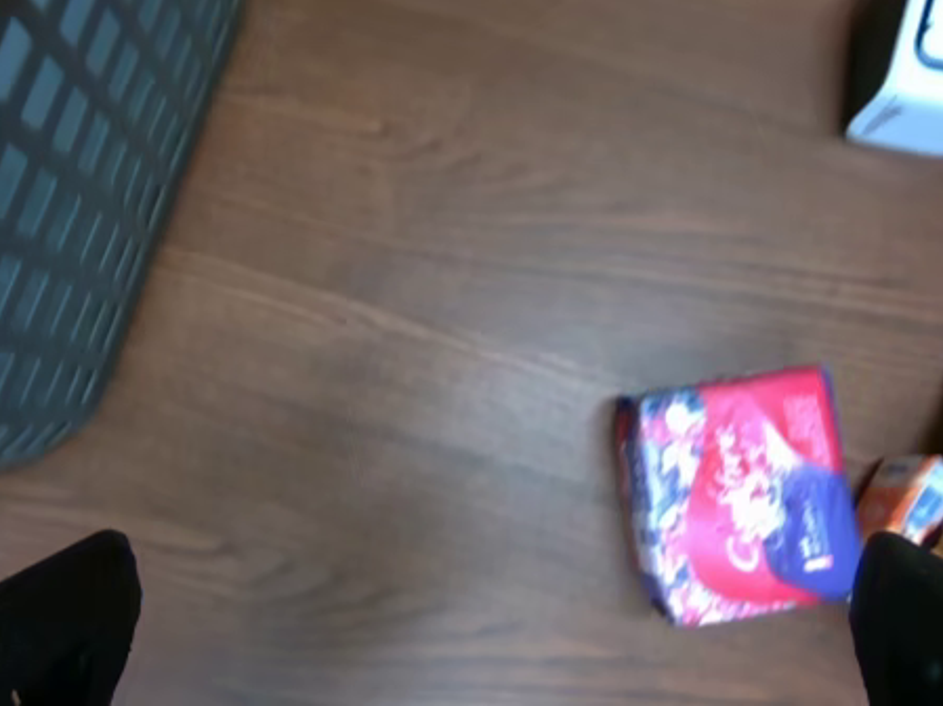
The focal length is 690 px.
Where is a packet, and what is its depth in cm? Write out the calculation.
Location: (736, 492)
Edges: (714, 384), (760, 613)
Size in the image = √((760 − 714)² + (613 − 384)²) = 234 px
True size ≈ 12.8 cm
Depth = focal length × true size / size in the image = 690 × 12.8 / 234 = 37.7 cm
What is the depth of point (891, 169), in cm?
48.3
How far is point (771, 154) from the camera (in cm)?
47.7
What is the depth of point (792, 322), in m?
0.459
